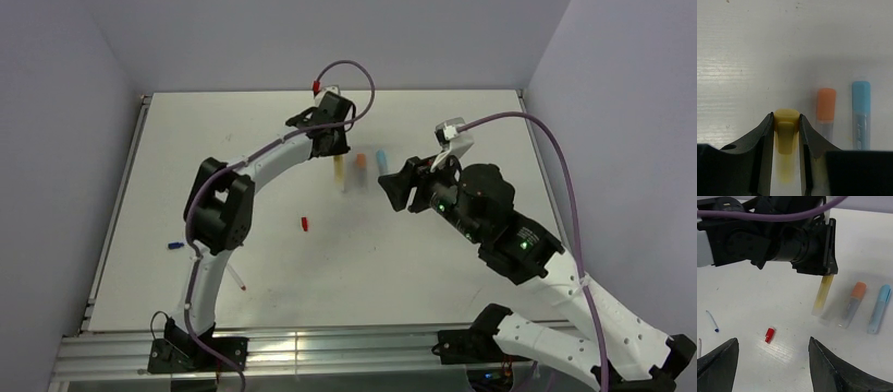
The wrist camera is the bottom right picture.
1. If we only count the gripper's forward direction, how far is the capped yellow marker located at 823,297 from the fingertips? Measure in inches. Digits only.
9.9
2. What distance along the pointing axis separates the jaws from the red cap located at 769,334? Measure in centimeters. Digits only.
21.1
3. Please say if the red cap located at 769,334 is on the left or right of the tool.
left
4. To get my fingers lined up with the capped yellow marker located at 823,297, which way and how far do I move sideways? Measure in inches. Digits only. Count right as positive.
4.0
